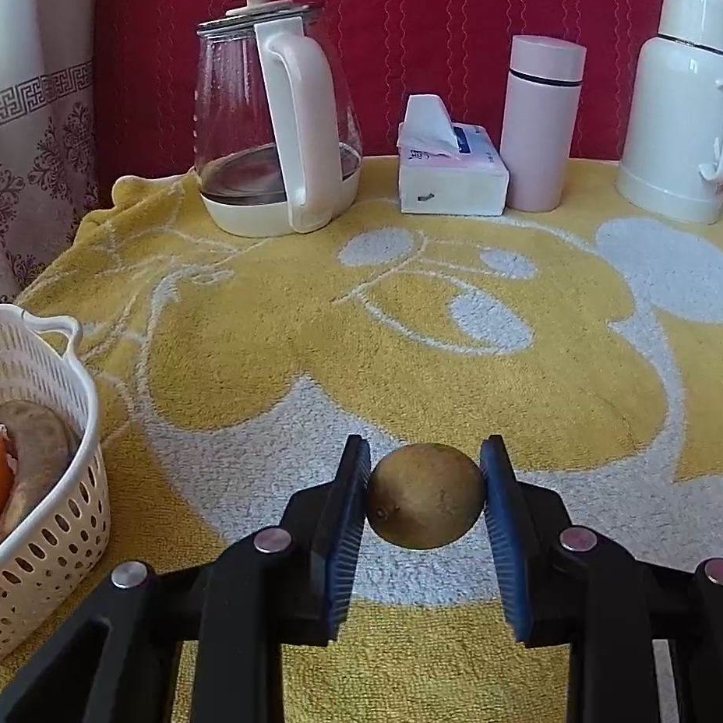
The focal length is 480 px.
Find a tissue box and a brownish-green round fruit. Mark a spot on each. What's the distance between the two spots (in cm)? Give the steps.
Tissue box: at (450, 171), depth ≈ 38.7 cm
Brownish-green round fruit: at (424, 506), depth ≈ 10.1 cm
Gap across the image ≈ 17.4 cm
Depth gap = 38.7 - 10.1 = 28.6 cm
Total distance = √(gap across the image² + depth gap²) = √(17.4² + 28.6²) = 33.5 cm
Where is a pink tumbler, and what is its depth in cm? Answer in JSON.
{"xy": [540, 125], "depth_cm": 37.4}
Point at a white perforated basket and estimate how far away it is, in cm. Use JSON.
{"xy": [61, 537], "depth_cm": 11.4}
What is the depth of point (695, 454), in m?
0.208
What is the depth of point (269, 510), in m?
0.184
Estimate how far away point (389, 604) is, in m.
0.156
